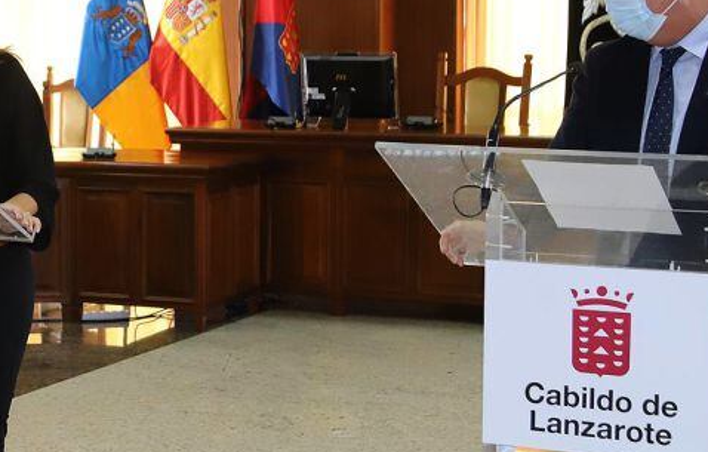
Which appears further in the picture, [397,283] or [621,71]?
[397,283]

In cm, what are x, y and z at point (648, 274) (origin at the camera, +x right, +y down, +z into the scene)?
(41, 7, 236)

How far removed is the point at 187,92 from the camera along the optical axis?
9.09 m

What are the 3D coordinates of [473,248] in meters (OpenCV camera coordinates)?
(0.18, 0.03, 2.57)

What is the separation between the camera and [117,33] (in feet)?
29.8

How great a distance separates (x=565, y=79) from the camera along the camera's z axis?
937 cm

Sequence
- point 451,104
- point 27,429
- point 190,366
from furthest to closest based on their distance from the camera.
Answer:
point 451,104, point 190,366, point 27,429

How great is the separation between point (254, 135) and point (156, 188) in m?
0.66

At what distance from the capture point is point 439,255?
7875 millimetres

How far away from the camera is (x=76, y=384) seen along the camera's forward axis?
20.7 ft

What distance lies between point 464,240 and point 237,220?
5.46m

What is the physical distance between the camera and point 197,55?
9100 mm

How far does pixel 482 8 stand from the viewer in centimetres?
982

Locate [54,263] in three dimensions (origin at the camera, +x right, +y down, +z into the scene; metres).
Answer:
(-1.49, 0.18, 8.09)

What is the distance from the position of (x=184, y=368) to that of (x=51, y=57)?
455 cm

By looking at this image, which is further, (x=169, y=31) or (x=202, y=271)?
(x=169, y=31)

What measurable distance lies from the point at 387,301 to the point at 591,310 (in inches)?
226

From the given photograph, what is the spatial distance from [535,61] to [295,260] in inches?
95.9

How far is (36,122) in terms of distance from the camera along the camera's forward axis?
10.4 ft

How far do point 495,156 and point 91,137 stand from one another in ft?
23.5

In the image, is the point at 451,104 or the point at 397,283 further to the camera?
the point at 451,104

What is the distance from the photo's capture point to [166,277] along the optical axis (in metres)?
7.81

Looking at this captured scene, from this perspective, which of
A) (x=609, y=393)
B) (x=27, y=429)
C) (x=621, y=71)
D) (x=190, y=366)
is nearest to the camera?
(x=609, y=393)
